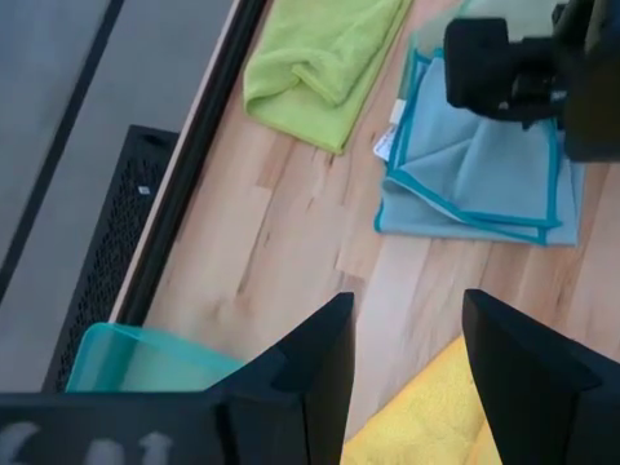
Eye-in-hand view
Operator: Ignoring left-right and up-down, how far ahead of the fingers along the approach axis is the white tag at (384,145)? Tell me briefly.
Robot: 318 millimetres along the approach axis.
